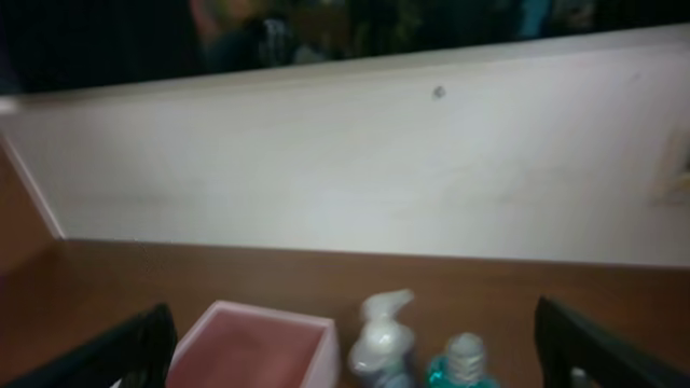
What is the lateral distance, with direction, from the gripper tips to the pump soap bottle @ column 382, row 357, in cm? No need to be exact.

right by 4 cm

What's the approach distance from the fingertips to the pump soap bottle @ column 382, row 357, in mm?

213 mm

